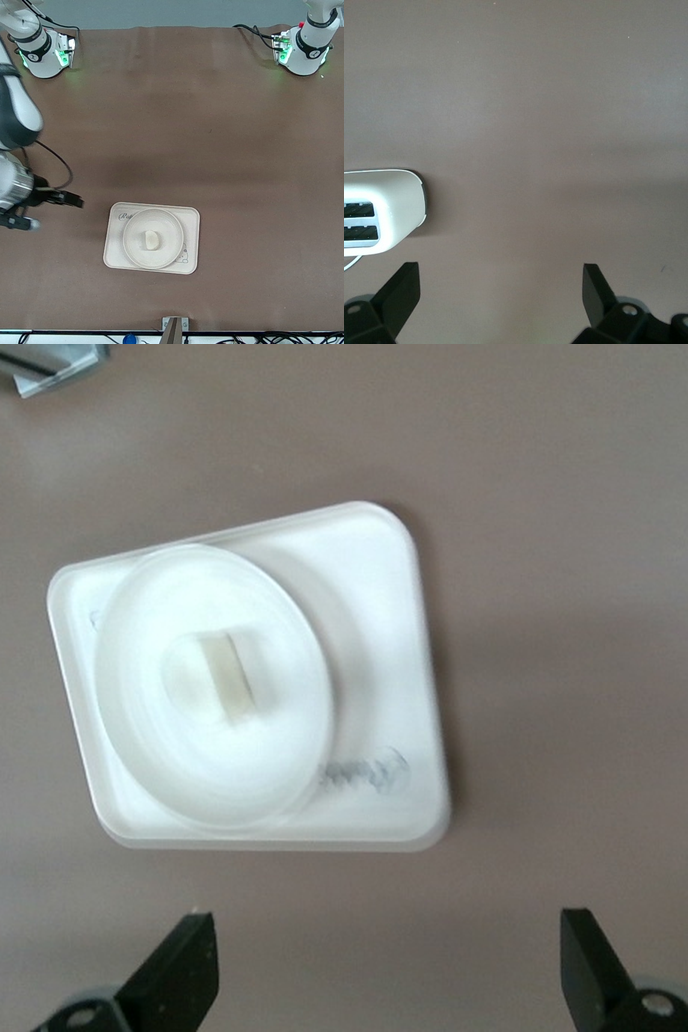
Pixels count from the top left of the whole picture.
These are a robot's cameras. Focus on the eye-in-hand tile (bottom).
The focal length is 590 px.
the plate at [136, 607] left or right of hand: Left
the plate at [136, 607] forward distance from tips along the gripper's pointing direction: 281 mm
